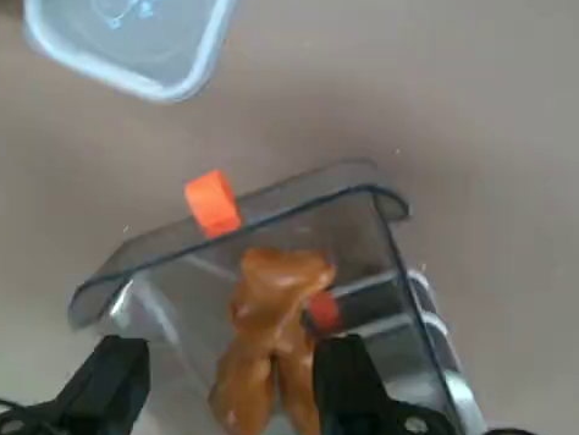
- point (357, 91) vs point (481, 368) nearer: Point (357, 91).
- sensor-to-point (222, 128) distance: 28.9 cm.
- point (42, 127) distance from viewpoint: 29.4 cm.
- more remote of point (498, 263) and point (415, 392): Point (498, 263).
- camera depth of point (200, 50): 26.9 cm.
